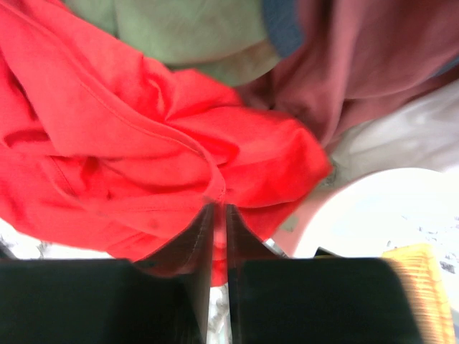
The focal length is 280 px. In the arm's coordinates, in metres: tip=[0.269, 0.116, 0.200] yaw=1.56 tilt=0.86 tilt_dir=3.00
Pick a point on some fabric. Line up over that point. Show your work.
Fabric: pixel (370, 56)
Going straight down, the gripper lands at: (209, 197)
Gap right in the picture ≈ 0.098 m
Gap up in the picture ≈ 0.093 m
Picture right, in the arm's axes = (cos(yaw), sin(yaw)) = (cos(1.56), sin(1.56)) = (0.011, 1.000)
Picture up, in the arm's axes = (-sin(yaw), cos(yaw)) = (-1.000, 0.011)
Move = gap right * picture right + gap up * picture up = 0.098 * (0.011, 1.000) + 0.093 * (-1.000, 0.011) = (-0.092, 0.099) m
Goal = tip + move = (0.269, 0.116) + (-0.092, 0.099) = (0.177, 0.215) m
Distance to move = sqrt((-0.092)^2 + 0.099^2) = 0.135 m
Lined up before the move (within 0.02 m)? 0.135 >= 0.02, so no
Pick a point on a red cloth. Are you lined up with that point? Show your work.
Red cloth: pixel (118, 146)
Going straight down, the gripper lands at: (209, 197)
Gap right in the picture ≈ -0.067 m
Gap up in the picture ≈ 0.039 m
Picture right, in the arm's axes = (cos(yaw), sin(yaw)) = (cos(1.56), sin(1.56)) = (0.011, 1.000)
Picture up, in the arm's axes = (-sin(yaw), cos(yaw)) = (-1.000, 0.011)
Move = gap right * picture right + gap up * picture up = -0.067 * (0.011, 1.000) + 0.039 * (-1.000, 0.011) = (-0.040, -0.067) m
Goal = tip + move = (0.269, 0.116) + (-0.040, -0.067) = (0.229, 0.049) m
Distance to move = sqrt((-0.040)^2 + (-0.067)^2) = 0.078 m
Lined up (within 0.02 m)? 0.078 >= 0.02, so no
